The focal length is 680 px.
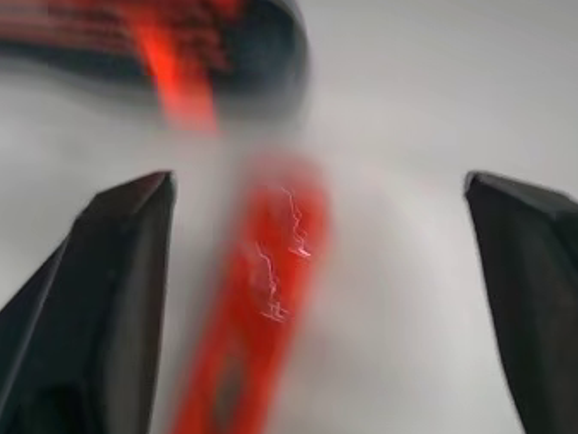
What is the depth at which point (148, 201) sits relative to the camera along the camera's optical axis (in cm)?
8.8

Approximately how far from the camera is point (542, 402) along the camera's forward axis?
7.9 cm

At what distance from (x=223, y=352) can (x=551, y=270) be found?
0.237 feet

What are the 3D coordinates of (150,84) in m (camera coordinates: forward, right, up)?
(0.138, -0.029, 0.028)

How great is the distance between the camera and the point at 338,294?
0.445 ft

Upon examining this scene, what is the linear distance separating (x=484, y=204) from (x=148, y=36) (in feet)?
0.254

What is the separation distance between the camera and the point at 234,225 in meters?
0.140

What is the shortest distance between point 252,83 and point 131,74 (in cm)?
2.6

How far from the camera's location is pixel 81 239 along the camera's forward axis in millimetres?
75

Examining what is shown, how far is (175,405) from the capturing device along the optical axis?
0.427 ft

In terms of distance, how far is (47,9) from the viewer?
0.140 m

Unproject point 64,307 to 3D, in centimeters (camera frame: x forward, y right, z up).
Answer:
(6.8, -2.3, -0.9)

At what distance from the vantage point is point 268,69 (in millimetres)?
138
